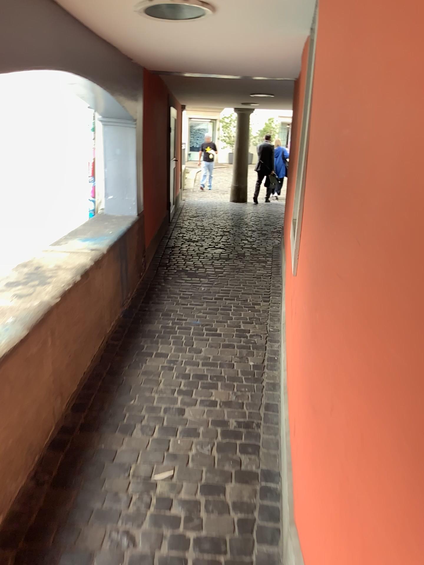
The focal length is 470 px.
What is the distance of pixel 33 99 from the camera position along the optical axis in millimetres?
4422

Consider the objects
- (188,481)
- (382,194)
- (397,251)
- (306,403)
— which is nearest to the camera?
(397,251)

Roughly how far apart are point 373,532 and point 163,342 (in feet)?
8.29

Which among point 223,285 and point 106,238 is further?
point 223,285

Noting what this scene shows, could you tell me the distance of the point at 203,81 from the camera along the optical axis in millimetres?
4832

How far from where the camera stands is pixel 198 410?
2422mm

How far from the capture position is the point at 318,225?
4.41ft

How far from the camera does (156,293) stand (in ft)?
14.1

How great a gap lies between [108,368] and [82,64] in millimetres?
1749

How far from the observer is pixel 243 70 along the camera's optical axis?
4309 mm

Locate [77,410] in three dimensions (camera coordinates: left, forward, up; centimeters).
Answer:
(67, 237, -68)

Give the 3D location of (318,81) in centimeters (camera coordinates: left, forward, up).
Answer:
(-31, 136, 56)

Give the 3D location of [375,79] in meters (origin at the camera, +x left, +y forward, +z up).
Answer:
(-0.29, 0.83, 0.35)

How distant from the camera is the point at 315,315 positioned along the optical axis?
1.29 m

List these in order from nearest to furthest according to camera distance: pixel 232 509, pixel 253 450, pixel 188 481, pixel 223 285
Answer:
pixel 232 509
pixel 188 481
pixel 253 450
pixel 223 285

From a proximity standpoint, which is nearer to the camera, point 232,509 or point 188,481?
point 232,509

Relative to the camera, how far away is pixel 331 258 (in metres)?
1.13

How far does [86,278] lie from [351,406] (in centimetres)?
202

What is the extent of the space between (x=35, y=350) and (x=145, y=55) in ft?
8.11

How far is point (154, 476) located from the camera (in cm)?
193

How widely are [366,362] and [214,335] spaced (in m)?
2.57

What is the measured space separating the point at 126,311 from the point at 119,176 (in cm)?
134

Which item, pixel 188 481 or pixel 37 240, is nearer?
pixel 188 481
